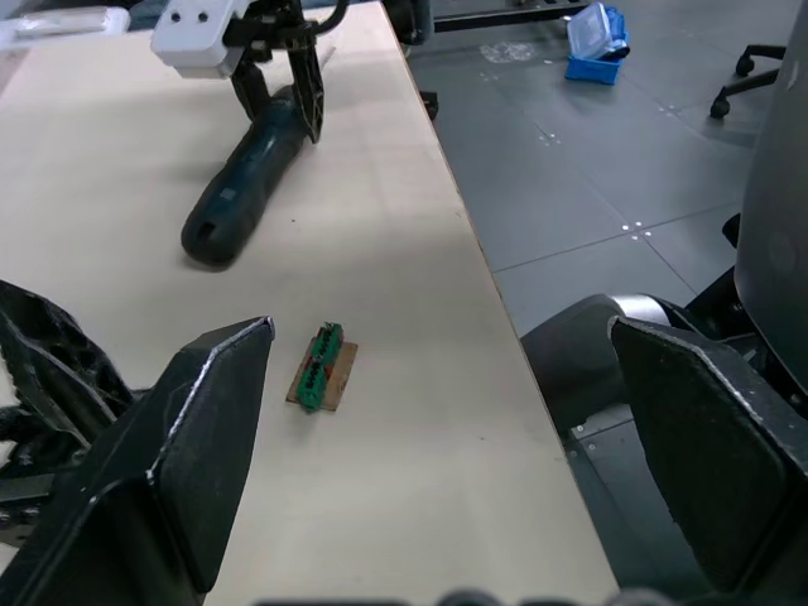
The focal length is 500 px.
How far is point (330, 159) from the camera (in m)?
0.382
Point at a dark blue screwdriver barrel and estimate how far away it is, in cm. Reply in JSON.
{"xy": [225, 215], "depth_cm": 30.1}
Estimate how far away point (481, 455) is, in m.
0.232
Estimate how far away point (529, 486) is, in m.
0.221
